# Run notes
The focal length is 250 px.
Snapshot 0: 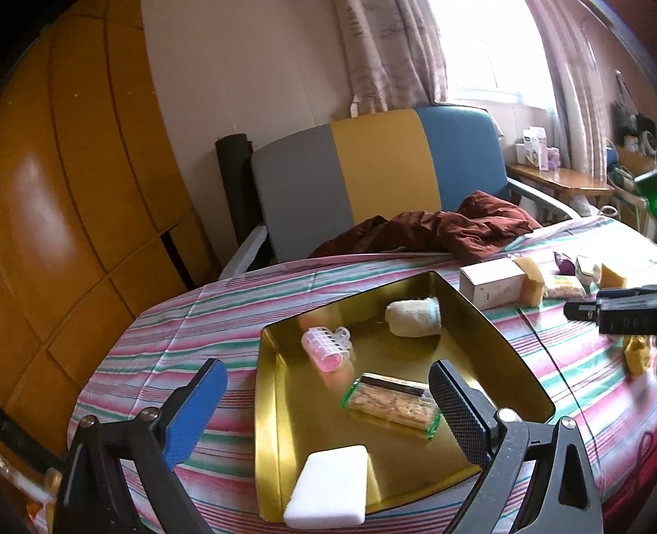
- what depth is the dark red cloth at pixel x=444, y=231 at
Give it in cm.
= 45.1
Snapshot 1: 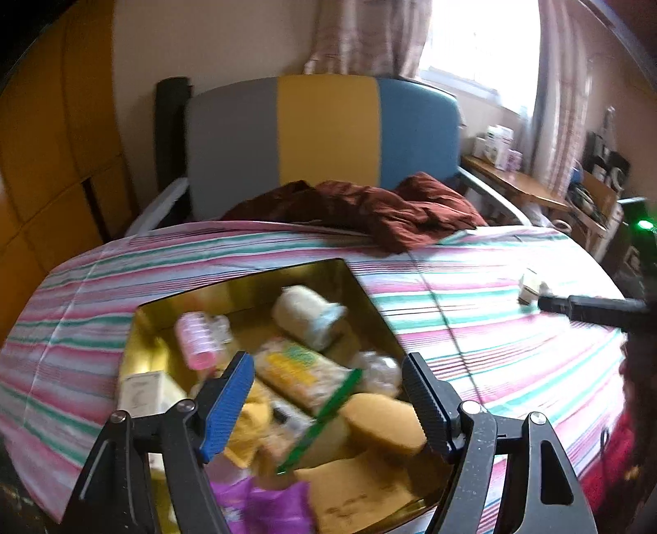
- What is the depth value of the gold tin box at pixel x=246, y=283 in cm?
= 29.6
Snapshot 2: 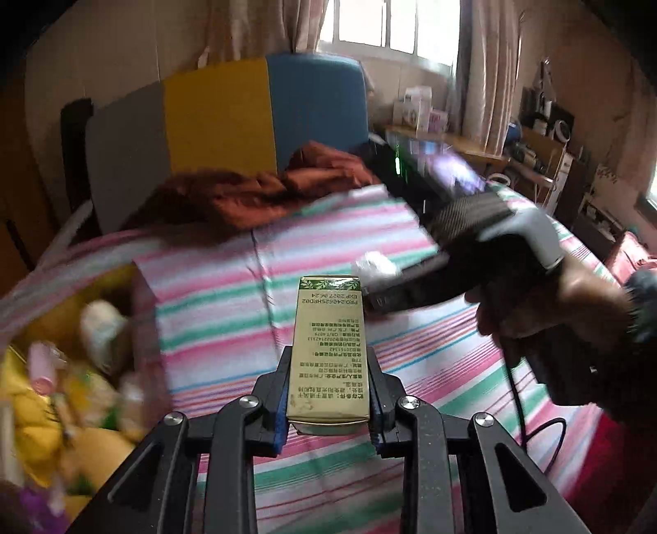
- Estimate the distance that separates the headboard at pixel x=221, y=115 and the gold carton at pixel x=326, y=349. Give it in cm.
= 89.9
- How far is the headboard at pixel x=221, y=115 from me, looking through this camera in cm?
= 65.5
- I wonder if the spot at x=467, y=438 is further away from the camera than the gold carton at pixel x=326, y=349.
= Nope.
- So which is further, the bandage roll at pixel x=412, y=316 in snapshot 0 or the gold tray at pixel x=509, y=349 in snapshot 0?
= bandage roll
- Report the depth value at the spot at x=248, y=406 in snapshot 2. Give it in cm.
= 7.4
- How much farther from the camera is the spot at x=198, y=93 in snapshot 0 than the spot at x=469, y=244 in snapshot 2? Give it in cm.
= 83.9
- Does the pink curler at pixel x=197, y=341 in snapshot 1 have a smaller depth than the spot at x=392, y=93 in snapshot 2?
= Yep.
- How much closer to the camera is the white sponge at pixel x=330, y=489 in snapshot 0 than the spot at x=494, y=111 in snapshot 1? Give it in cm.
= 79.9
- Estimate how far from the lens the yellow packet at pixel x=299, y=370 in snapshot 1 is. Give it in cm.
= 22.6
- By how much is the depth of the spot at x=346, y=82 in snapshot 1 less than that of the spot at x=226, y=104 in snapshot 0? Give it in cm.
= 28.3
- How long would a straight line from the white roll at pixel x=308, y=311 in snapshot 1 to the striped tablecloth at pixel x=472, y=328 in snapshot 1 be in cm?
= 22.1
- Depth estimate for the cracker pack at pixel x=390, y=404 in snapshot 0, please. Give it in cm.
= 23.8
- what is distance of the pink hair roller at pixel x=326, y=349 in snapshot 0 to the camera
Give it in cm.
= 31.8
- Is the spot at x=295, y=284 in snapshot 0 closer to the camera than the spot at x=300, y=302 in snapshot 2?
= Nope.
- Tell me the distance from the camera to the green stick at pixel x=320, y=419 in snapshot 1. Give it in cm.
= 19.8
